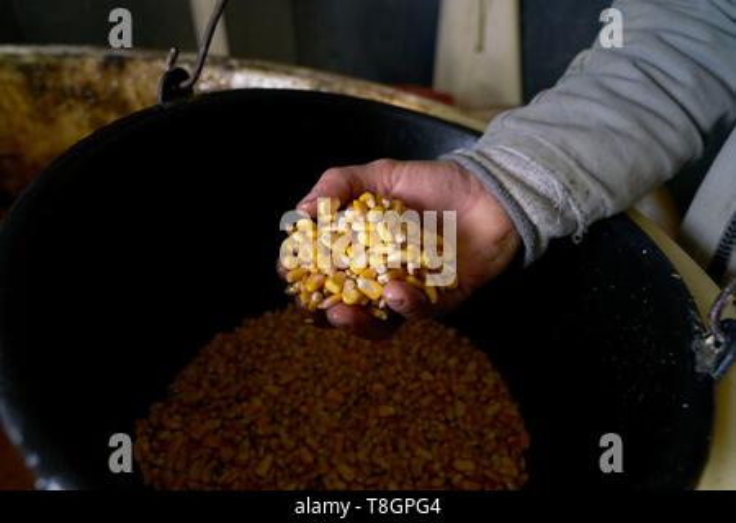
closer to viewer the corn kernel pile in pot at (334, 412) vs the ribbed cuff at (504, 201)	ribbed cuff
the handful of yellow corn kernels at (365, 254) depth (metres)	0.48
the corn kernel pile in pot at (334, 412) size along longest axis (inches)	10
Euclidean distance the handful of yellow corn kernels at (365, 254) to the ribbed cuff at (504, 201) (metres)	0.08
